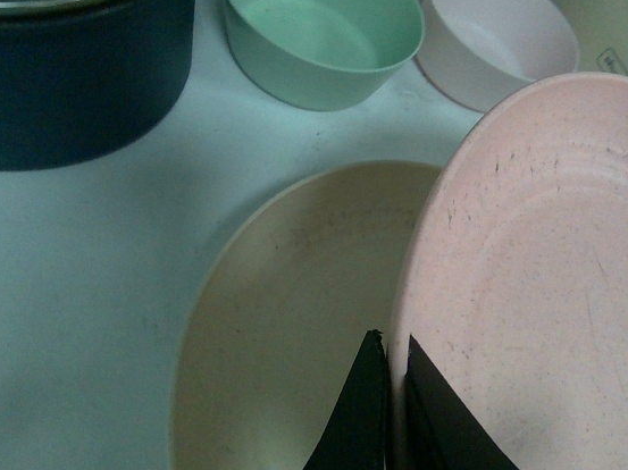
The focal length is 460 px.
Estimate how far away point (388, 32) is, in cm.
29.0
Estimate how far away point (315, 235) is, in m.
0.210
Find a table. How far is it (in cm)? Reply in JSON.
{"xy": [76, 279], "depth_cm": 18.5}
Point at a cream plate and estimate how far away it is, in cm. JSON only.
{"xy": [281, 337], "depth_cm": 19.0}
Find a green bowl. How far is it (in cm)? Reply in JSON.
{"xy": [321, 30], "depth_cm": 30.0}
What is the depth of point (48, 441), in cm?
15.6
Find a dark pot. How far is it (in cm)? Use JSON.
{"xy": [76, 64], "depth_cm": 15.7}
